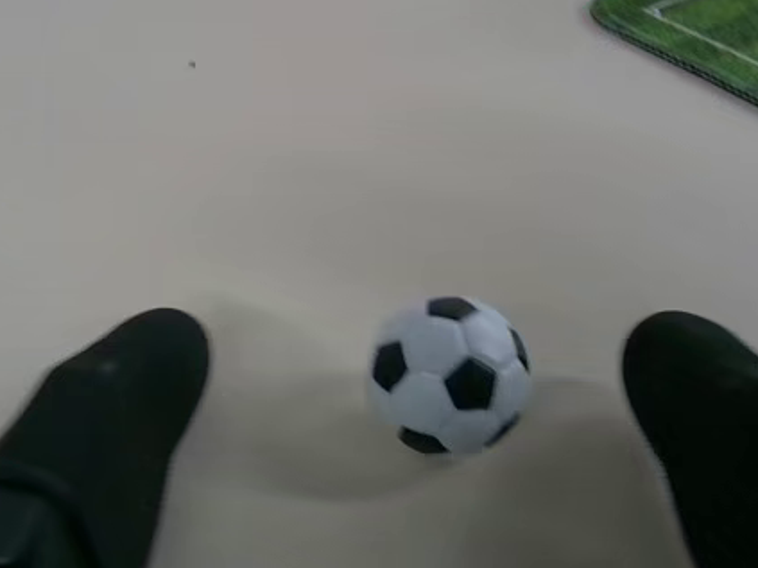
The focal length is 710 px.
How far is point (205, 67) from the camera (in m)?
0.171
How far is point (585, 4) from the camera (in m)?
0.205
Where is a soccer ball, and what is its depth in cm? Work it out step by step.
Position in the image: (452, 375)
Edges: (371, 376), (529, 376)
Apparent span = 529 - 371 = 158 px
Actual span ≈ 2.0 cm
Depth = focal length · actual span / apparent span = 710 · 2.0 / 158 = 9.0 cm
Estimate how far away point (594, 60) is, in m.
0.182
